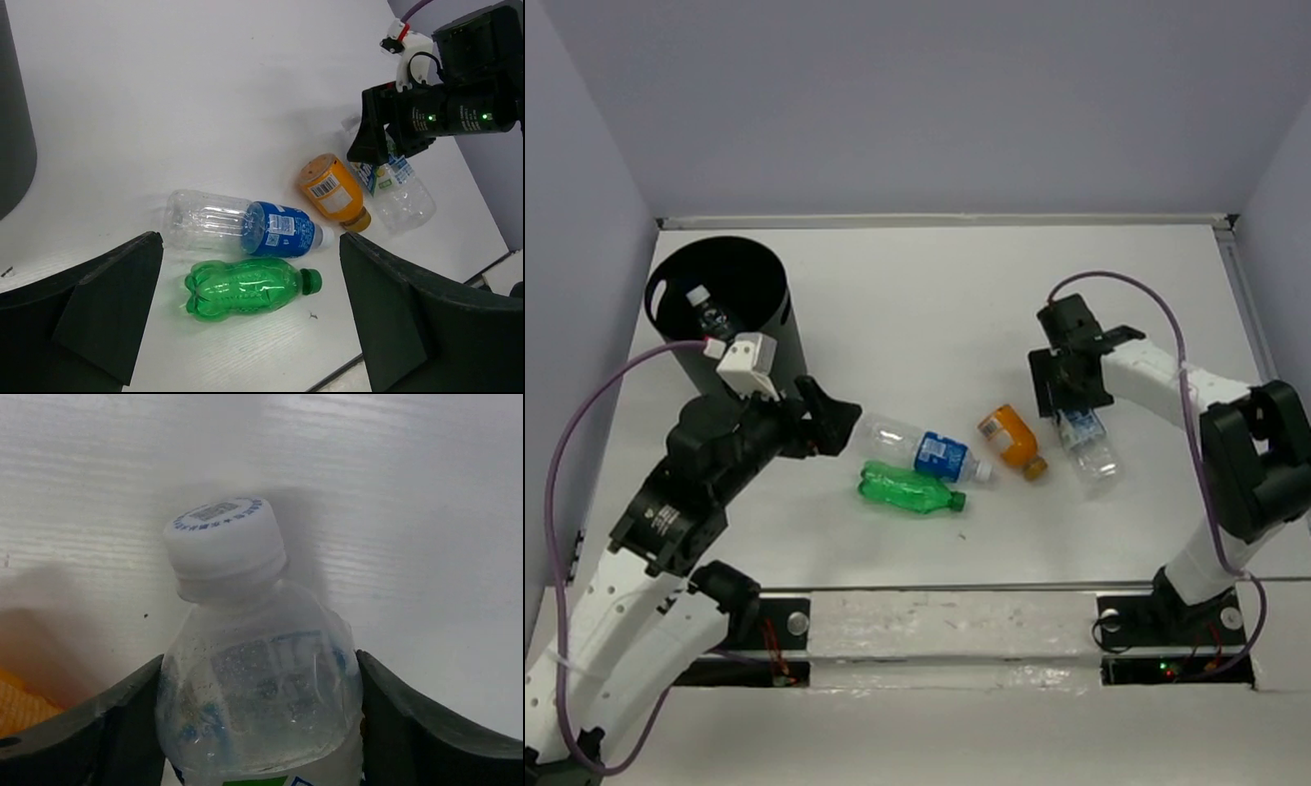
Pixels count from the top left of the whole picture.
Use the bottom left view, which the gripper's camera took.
The camera is separated from the surface at (x=355, y=724) by 4.8 inches.
Measured from the camera, the surface at (x=396, y=509) is 6.2 inches away.
The surface at (x=54, y=708) is at a depth of 6.1 inches.
Comparing how far the surface at (x=59, y=524) and the surface at (x=421, y=630) are from the camera, the farther is the surface at (x=421, y=630).
